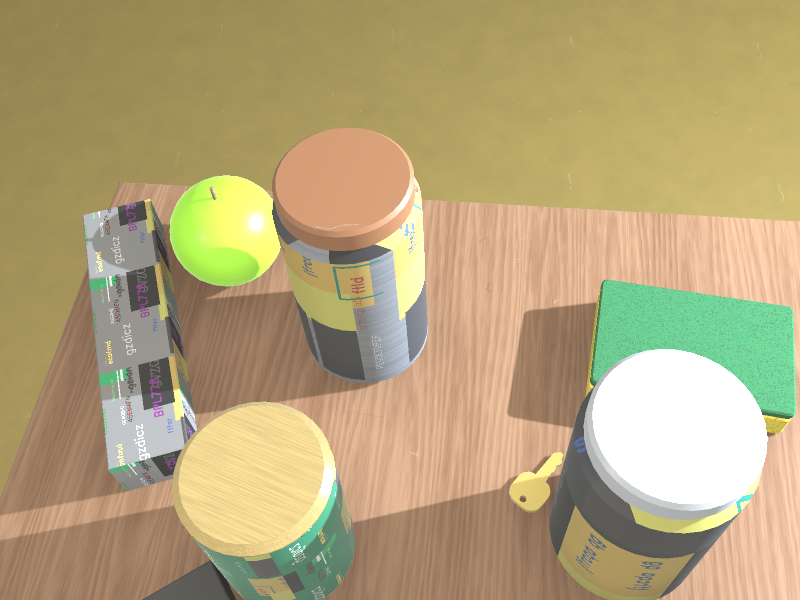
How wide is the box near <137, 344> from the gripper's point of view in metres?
Roughly 0.049 metres.
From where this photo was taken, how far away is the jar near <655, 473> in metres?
Roughly 0.347 metres.
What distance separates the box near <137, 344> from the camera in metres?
Roughly 0.519 metres.
